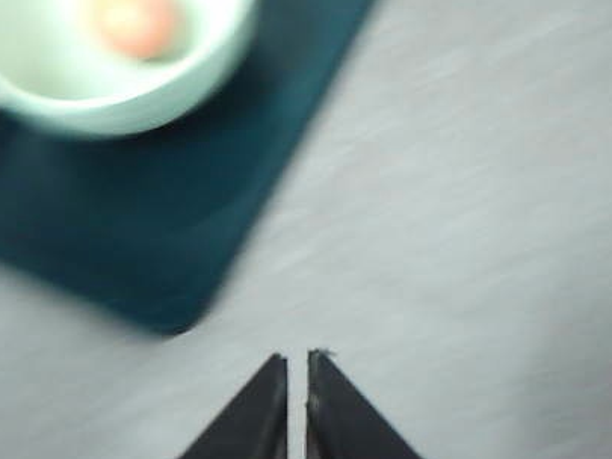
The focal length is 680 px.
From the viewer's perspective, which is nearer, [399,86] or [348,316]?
[348,316]

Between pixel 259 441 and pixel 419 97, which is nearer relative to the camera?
pixel 259 441

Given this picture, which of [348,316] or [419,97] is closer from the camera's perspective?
[348,316]

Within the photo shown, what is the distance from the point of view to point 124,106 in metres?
0.272

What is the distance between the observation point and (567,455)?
25.9 centimetres

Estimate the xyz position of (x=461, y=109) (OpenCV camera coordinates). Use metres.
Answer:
(0.075, -0.058, 0.331)

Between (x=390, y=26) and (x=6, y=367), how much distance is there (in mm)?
249

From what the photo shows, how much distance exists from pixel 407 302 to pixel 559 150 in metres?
0.102

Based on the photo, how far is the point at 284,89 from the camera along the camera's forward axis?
1.125ft

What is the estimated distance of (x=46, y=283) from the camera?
30.8 centimetres

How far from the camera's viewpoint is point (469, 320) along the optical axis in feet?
0.936

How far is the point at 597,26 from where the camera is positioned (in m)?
0.341

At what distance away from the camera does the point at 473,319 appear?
0.285 meters

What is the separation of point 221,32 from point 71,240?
0.120 metres

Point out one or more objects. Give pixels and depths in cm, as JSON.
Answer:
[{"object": "pinkish egg", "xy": [133, 11], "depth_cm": 33.0}, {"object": "tray", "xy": [179, 207], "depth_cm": 32.0}, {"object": "bowl", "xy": [49, 64], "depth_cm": 33.4}]

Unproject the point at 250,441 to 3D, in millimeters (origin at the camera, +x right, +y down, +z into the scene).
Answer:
(-7, 28, 91)

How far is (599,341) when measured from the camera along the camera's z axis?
10.84 inches

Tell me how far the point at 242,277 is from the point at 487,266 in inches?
4.21
